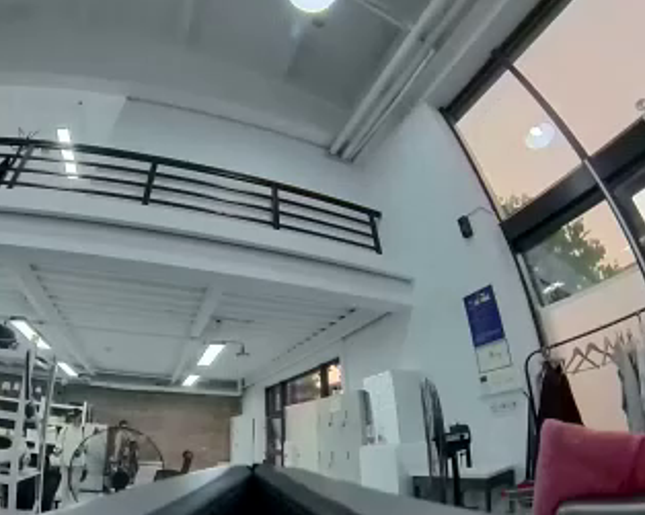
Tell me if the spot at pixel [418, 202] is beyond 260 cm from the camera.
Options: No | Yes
Yes
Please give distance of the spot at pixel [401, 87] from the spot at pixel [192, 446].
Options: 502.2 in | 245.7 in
245.7 in
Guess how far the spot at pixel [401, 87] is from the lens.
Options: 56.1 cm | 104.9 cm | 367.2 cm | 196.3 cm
367.2 cm
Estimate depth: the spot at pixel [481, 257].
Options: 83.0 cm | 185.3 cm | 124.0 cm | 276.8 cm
276.8 cm
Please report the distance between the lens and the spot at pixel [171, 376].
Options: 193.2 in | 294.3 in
193.2 in
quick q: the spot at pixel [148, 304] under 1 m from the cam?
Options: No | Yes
No
